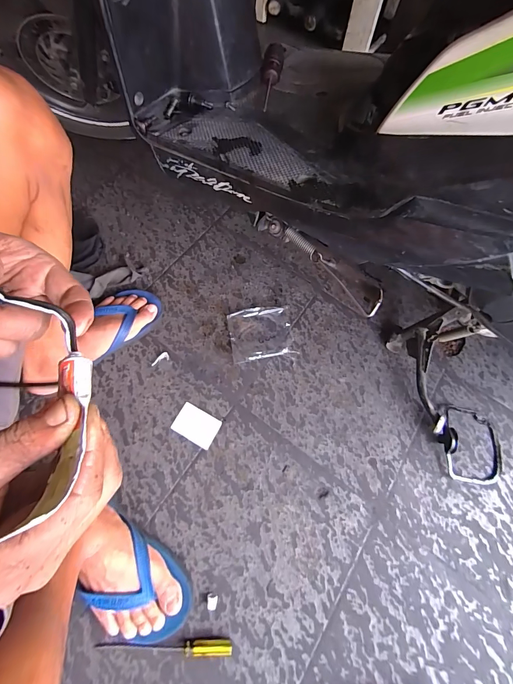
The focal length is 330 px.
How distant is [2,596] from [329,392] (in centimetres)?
53.4

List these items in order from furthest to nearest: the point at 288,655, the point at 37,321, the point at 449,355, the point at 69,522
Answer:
the point at 449,355 > the point at 288,655 > the point at 37,321 > the point at 69,522

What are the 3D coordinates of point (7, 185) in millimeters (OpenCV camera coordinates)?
(-242, -156, 301)

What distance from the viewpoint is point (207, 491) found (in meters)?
0.576

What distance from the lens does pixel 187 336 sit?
65.4cm

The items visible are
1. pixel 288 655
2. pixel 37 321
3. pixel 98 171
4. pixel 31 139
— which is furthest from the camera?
pixel 98 171

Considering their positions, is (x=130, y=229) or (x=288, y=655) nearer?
(x=288, y=655)

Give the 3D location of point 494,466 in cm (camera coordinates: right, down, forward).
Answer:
(41.9, 20.9, 60.2)

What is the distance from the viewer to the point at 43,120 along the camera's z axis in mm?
301

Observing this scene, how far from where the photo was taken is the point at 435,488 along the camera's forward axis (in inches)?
23.19

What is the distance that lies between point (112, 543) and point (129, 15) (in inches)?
26.57

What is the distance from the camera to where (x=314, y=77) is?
48.1cm

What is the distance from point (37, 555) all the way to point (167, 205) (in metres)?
0.739

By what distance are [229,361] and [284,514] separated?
270 millimetres

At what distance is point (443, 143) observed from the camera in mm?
268

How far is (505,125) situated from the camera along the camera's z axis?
0.232 meters

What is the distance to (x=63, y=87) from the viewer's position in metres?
0.630

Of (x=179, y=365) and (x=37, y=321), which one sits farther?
(x=179, y=365)

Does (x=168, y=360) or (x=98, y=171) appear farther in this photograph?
(x=98, y=171)

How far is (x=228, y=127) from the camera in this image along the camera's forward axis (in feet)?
1.477

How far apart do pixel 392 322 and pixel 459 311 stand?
14.0cm

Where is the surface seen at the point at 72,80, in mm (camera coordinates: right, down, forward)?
(-357, -511, 571)

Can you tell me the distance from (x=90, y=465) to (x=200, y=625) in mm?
476
